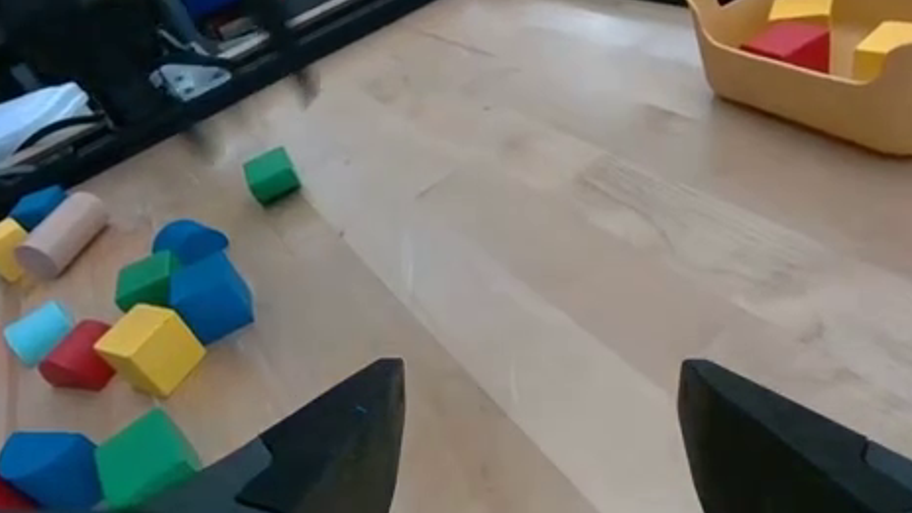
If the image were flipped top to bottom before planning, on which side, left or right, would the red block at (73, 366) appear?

Left.

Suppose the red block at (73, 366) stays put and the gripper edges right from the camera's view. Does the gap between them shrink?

No.

